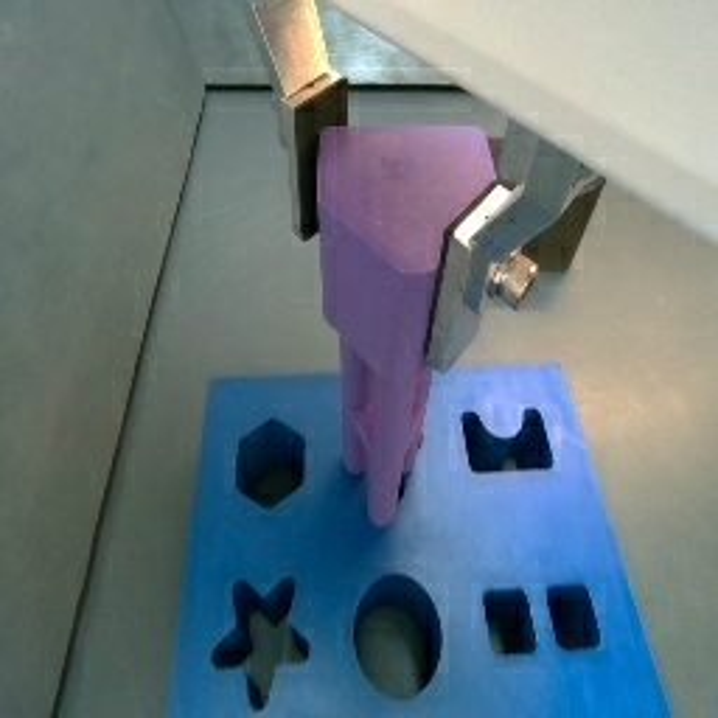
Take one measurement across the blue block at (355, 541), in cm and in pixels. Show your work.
True span ≈ 22.5 cm
Edges: (189, 541), (612, 541)
Apparent span = 612 - 189 = 423 px
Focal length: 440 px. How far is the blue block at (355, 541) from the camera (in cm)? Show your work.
Distance = focal length × true span / apparent span = 440 × 22.5 / 423 = 23.4 cm
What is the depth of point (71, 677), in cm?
24.5
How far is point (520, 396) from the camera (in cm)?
27.4
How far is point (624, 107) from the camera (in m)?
0.06
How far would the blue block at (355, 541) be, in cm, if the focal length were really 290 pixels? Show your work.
Distance = focal length × true span / apparent span = 290 × 22.5 / 423 = 15.4 cm
